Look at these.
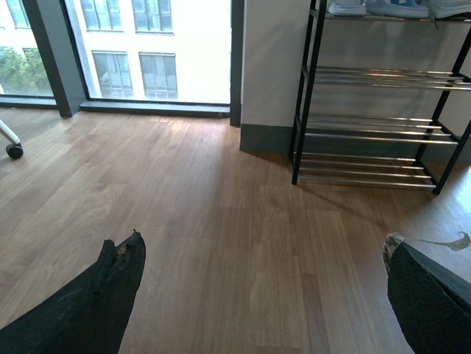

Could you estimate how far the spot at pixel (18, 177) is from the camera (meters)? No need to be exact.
1.04 m.
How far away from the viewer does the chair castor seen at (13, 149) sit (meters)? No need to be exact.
1.15 m.
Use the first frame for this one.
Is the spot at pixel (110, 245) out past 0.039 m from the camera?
Yes.
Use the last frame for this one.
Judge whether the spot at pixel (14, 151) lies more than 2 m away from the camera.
No.
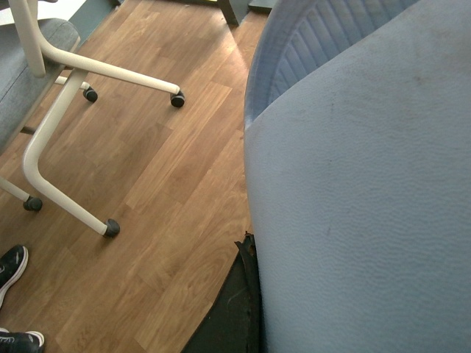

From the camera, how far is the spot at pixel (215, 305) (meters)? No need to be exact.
0.07 m.
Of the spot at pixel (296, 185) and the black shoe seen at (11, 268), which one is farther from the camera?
The black shoe seen at (11, 268).
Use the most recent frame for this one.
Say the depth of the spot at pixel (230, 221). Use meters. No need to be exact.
0.71 m.
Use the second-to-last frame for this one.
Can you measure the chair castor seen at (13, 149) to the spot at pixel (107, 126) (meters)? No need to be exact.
0.40 m.
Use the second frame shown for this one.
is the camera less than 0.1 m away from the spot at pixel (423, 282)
Yes.
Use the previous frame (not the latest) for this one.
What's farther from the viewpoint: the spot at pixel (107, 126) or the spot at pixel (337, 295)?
The spot at pixel (107, 126).
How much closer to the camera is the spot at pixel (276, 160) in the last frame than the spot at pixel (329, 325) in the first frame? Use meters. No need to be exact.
0.53 m.
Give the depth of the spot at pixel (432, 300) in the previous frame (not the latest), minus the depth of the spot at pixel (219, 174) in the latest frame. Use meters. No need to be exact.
-0.70 m.
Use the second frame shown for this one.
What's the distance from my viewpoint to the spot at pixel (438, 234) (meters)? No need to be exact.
0.06 m.
